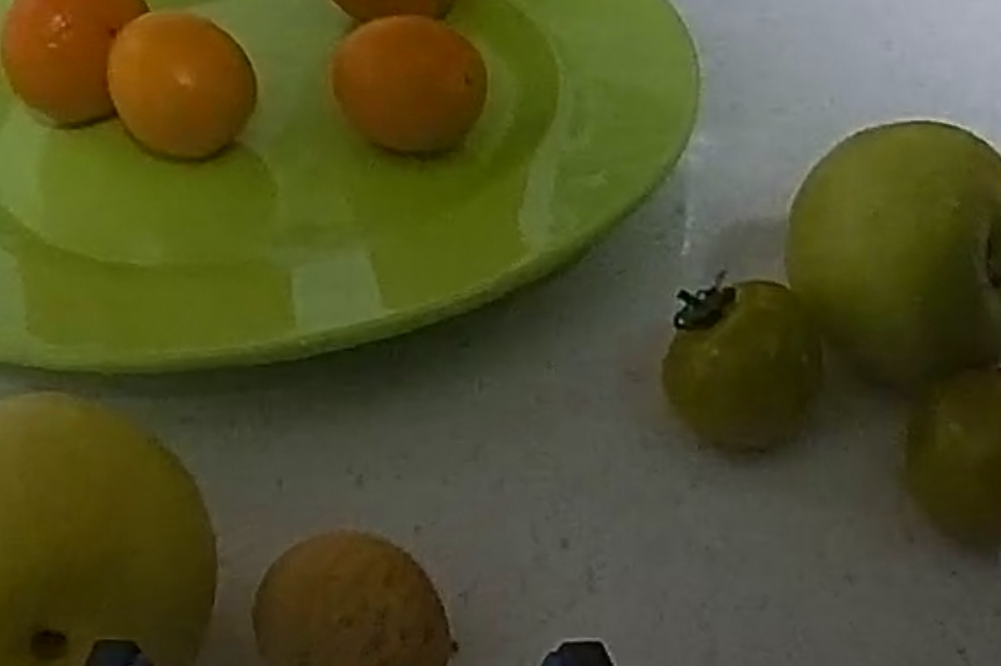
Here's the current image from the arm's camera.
In a nearest-first ordering of the yellow fruit seen at (342, 615) and the small orange fruit seen at (411, 80) by distance from the camera, would placing the small orange fruit seen at (411, 80) first be wrong or correct?
(A) correct
(B) wrong
B
With equal real widths, which would appear wider in the image: the yellow fruit seen at (342, 615) or the small orange fruit seen at (411, 80)?
(A) the yellow fruit
(B) the small orange fruit
A
